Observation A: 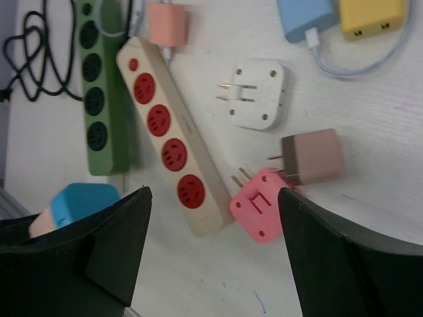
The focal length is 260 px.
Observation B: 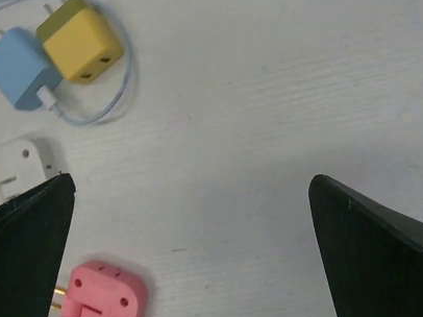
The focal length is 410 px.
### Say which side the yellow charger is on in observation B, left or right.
left

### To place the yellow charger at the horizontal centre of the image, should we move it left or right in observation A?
left

